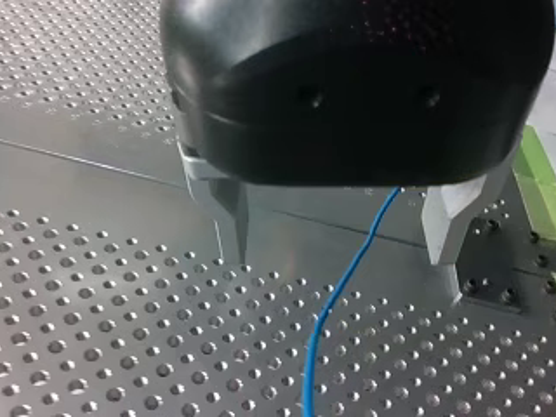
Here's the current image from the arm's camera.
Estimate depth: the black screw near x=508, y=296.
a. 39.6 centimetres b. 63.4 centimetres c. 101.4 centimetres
a
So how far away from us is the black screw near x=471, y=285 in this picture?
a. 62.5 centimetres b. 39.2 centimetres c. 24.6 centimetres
b
